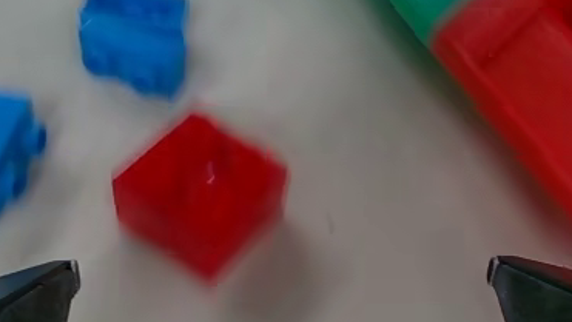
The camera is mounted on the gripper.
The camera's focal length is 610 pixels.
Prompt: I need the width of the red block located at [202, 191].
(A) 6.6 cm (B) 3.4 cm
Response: (B)

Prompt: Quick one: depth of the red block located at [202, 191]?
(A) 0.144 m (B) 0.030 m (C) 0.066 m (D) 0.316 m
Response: (A)

